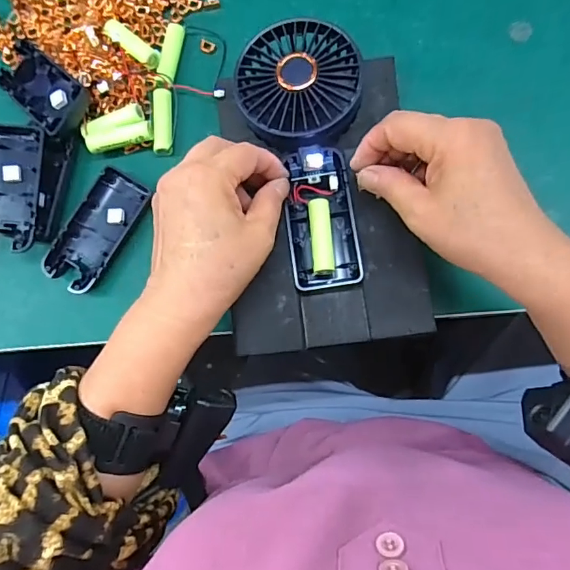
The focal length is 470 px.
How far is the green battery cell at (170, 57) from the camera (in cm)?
37.5
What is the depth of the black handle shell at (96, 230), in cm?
35.8
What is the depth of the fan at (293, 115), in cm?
32.3
